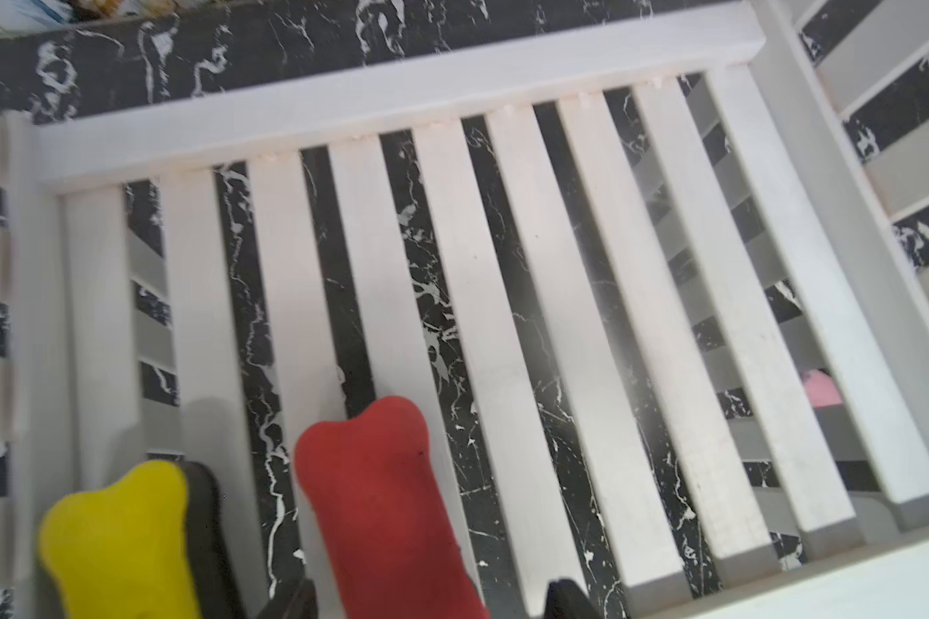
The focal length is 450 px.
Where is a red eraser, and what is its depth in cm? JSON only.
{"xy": [410, 597], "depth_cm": 11.2}
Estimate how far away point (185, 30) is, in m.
0.33
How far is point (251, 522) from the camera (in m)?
0.13
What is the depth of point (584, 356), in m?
0.15
